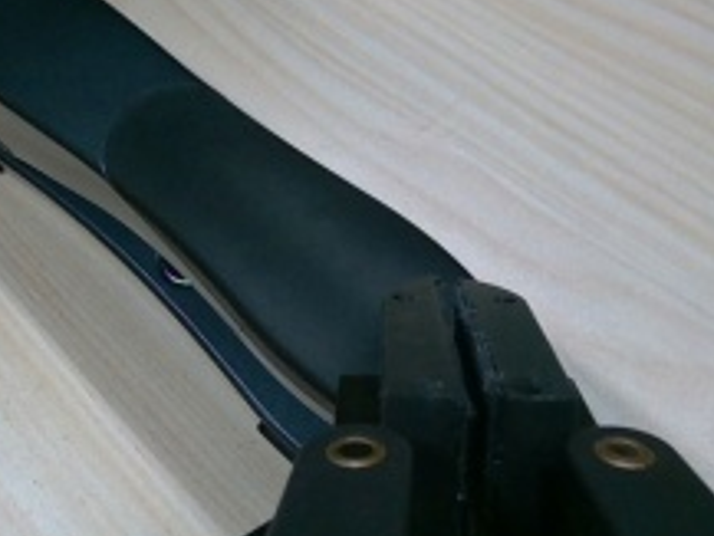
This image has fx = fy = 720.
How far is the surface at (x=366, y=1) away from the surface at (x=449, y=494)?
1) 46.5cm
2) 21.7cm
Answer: 2) 21.7cm
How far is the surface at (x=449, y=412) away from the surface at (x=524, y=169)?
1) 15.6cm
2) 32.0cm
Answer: 1) 15.6cm
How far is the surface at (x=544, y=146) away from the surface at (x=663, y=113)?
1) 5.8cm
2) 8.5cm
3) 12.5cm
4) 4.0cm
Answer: 4) 4.0cm
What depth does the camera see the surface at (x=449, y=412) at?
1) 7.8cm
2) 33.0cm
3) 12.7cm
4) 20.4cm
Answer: 1) 7.8cm
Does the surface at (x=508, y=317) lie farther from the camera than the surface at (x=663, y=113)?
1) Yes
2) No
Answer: 2) No
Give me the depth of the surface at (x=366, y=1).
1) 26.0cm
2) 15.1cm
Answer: 1) 26.0cm
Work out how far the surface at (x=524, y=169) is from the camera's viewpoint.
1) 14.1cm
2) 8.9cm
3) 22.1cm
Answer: 3) 22.1cm
